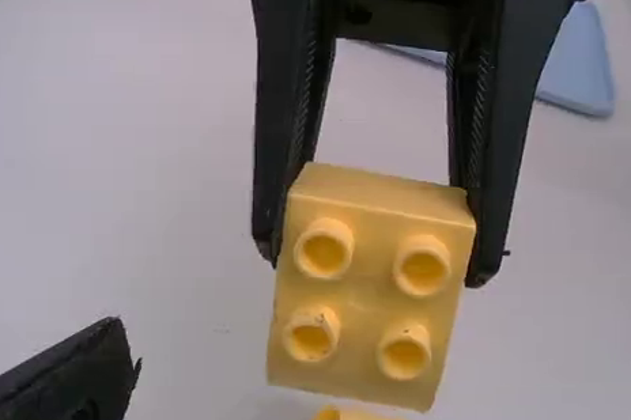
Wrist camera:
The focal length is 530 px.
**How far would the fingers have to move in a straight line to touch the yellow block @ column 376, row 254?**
Approx. 1.9 cm.

